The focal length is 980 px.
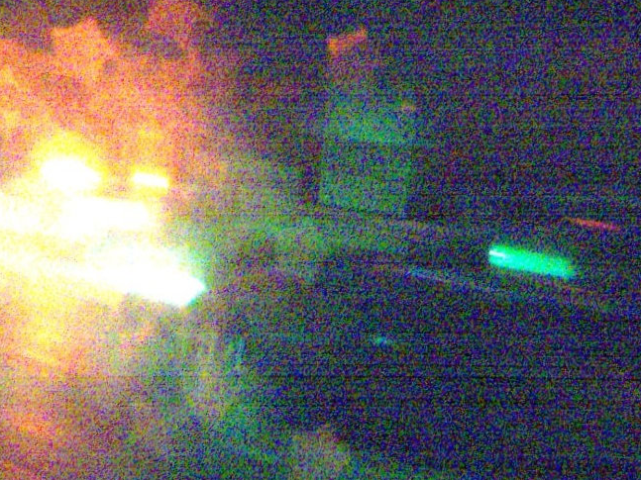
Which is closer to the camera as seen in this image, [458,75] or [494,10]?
[458,75]

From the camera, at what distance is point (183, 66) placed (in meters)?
23.1

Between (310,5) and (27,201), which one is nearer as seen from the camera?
(27,201)

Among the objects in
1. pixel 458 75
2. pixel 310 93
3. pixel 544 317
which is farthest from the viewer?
pixel 310 93

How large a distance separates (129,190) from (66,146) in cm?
97

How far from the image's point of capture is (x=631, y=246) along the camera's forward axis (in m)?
4.23

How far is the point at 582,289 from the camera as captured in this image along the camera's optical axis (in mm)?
4222

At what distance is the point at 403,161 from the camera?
79.4ft

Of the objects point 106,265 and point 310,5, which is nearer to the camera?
point 106,265

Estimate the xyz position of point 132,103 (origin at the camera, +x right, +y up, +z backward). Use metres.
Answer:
(-5.46, 3.80, -27.89)

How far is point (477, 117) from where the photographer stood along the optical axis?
1944 cm

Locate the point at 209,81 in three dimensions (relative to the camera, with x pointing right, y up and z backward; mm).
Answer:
(-3064, 4210, -26611)

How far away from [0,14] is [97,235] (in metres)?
17.7

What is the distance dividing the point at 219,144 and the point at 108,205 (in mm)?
11851

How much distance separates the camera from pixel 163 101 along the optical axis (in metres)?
26.3

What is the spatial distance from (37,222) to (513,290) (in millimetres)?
7474

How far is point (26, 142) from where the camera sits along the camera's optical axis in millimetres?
10839

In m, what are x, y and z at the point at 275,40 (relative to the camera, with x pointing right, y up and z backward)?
(-0.98, 4.23, -21.12)

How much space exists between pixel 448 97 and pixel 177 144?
9.21 meters

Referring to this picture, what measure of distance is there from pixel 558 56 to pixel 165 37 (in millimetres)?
10930

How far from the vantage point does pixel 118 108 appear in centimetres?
2765

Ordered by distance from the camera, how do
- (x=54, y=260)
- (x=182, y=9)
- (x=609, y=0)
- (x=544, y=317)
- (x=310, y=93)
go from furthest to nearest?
(x=182, y=9), (x=310, y=93), (x=609, y=0), (x=54, y=260), (x=544, y=317)

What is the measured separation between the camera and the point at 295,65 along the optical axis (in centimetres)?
2260
